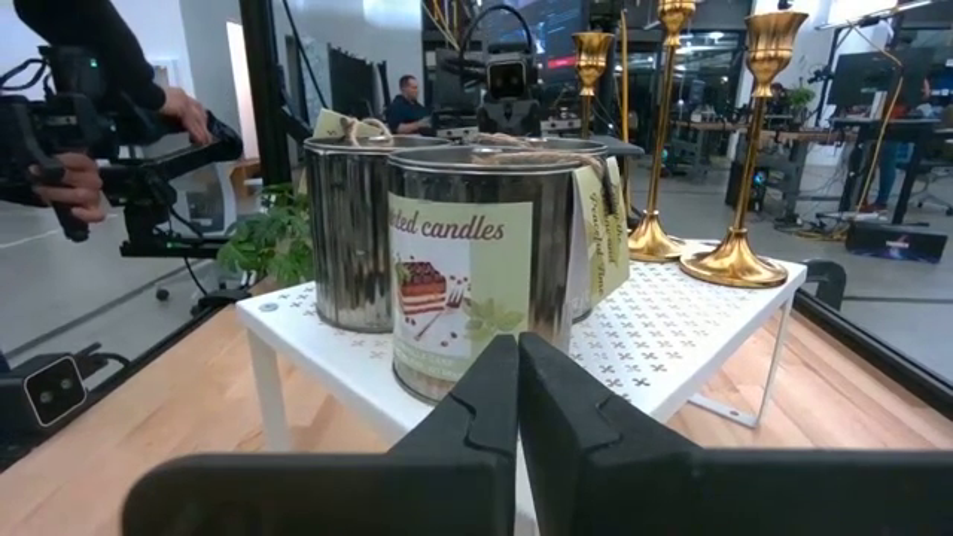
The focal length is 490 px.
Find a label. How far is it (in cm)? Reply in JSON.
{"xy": [462, 243], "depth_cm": 15.6}
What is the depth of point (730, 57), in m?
5.293
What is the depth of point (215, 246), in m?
0.799
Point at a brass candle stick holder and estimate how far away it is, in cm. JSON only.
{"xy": [730, 265], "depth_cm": 31.7}
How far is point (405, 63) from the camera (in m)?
5.596
